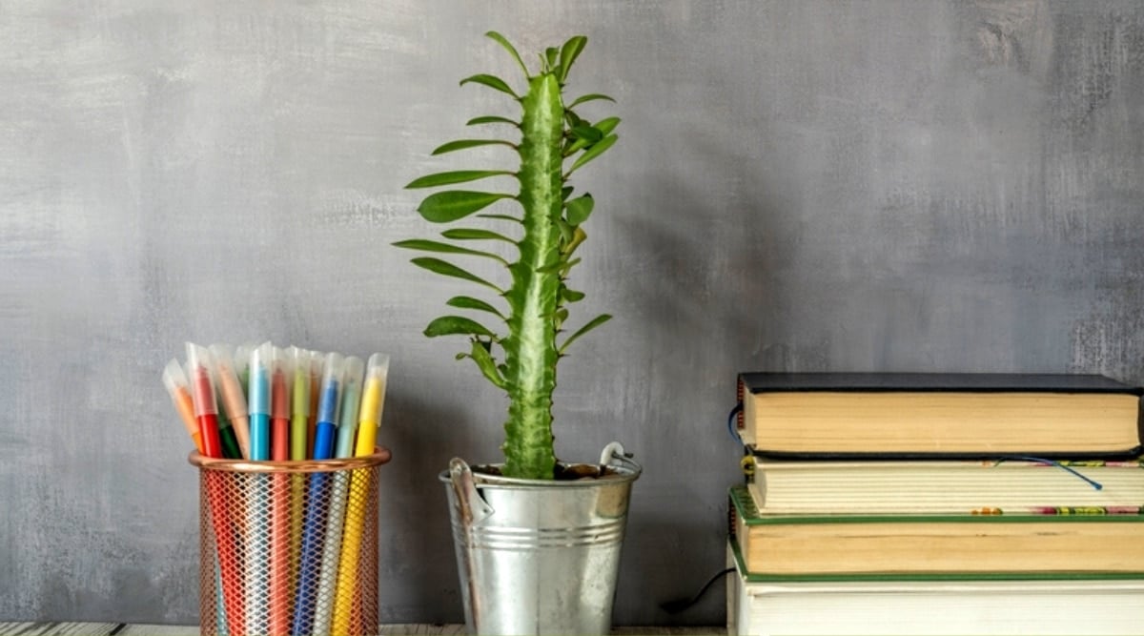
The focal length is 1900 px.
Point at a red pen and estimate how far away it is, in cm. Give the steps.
Position in the image: (204, 399)
Edges: (194, 343), (214, 457)
Apparent size = sqrt((214 - 194)**2 + (457 - 343)**2) = 116 px
Real size ~ 6.0 cm
Distance = focal length * real size / apparent size = 1900 * 6.0 / 116 = 98.3 cm
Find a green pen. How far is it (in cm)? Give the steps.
Position in the image: (298, 402)
Edges: (297, 459), (299, 348)
Apparent size = sqrt((299 - 297)**2 + (459 - 348)**2) = 111 px
Real size ~ 5.9 cm
Distance = focal length * real size / apparent size = 1900 * 5.9 / 111 = 101.0 cm
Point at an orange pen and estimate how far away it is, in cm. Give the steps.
Position in the image: (182, 400)
Edges: (170, 361), (200, 452)
Apparent size = sqrt((200 - 170)**2 + (452 - 361)**2) = 96 px
Real size ~ 5.0 cm
Distance = focal length * real size / apparent size = 1900 * 5.0 / 96 = 99.0 cm
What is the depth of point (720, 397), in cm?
109.4
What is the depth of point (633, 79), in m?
1.090
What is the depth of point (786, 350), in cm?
109.2
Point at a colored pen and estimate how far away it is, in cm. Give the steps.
Position in the image: (259, 401)
Edges: (258, 460), (263, 343)
Apparent size = sqrt((263 - 258)**2 + (460 - 343)**2) = 117 px
Real size ~ 6.1 cm
Distance = focal length * real size / apparent size = 1900 * 6.1 / 117 = 99.1 cm
